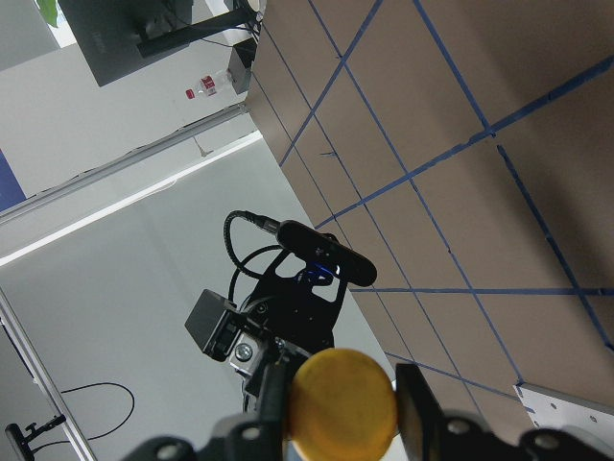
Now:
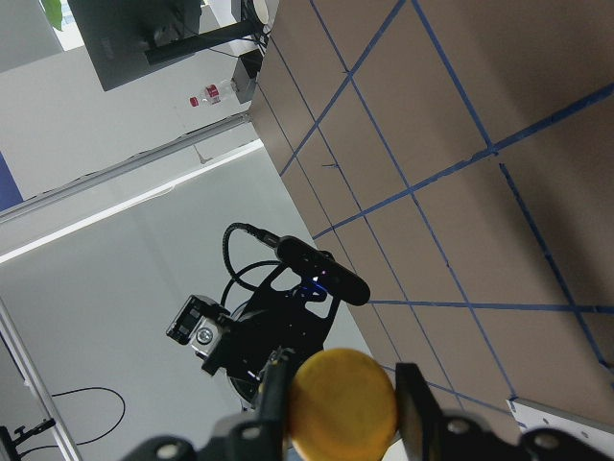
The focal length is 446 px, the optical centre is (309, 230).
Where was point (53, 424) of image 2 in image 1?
[63, 419]
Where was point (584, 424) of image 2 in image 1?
[592, 408]
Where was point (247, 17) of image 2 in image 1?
[239, 5]
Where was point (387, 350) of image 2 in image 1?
[394, 339]
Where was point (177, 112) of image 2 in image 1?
[174, 105]
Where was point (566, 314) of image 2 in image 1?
[571, 298]
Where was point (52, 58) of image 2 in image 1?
[48, 55]
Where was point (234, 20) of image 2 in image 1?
[227, 9]
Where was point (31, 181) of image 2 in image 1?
[32, 180]
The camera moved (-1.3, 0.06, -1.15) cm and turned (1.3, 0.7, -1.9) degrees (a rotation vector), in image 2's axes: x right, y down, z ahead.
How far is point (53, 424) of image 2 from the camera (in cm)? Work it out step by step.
In image 1: (63, 419)
Lens distortion: small
Without the rotation = (63, 419) rotated by (-1.3, -0.7, 1.9) degrees = (47, 424)
Parallax in x = 47 - 53 = -6 px, too small to triangulate
Estimated depth ≈ 124.7 cm
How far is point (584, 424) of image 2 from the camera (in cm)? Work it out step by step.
In image 1: (592, 408)
Lens distortion: small
Without the rotation = (592, 408) rotated by (-1.3, -0.7, 1.9) degrees = (581, 428)
Parallax in y = 428 - 424 = 4 px, too small to triangulate
Estimated depth ≈ 67.4 cm
